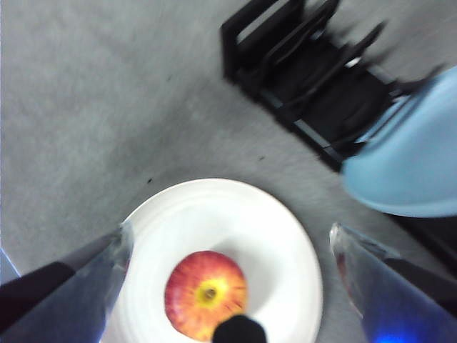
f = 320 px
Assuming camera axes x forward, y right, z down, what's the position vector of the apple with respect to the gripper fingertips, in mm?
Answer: 111, -20, 63
